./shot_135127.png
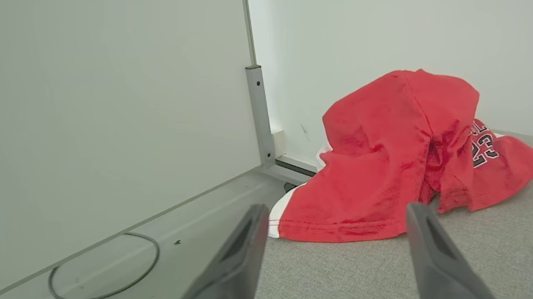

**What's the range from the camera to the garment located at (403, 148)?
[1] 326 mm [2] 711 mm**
1

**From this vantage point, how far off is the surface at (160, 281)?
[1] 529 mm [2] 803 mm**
2

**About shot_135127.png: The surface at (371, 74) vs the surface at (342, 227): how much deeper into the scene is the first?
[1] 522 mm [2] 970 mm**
1

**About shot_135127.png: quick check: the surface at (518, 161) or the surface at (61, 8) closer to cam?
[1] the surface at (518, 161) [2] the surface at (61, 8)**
1

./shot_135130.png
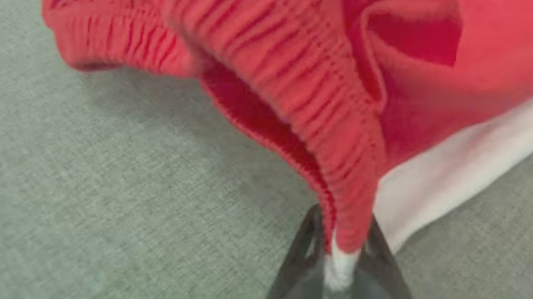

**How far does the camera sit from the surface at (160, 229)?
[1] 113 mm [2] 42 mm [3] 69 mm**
1

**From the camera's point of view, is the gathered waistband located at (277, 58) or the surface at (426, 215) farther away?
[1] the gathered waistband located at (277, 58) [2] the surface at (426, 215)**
2

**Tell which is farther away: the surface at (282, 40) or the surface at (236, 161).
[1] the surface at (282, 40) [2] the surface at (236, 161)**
2

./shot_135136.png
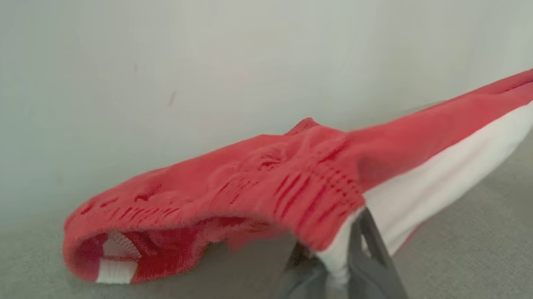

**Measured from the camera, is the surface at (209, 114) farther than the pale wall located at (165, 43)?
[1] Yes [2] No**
1

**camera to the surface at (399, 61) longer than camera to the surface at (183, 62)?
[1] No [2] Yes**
2

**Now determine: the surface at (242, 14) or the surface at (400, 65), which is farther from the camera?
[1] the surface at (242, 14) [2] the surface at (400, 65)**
2

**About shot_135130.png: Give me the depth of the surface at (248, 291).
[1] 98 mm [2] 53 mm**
1

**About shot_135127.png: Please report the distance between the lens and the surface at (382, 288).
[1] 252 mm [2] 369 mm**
1

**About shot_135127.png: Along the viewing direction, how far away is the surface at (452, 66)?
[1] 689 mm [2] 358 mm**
1

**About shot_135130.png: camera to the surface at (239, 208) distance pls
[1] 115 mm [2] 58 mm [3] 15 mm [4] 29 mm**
1

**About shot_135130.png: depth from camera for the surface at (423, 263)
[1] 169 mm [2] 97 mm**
2

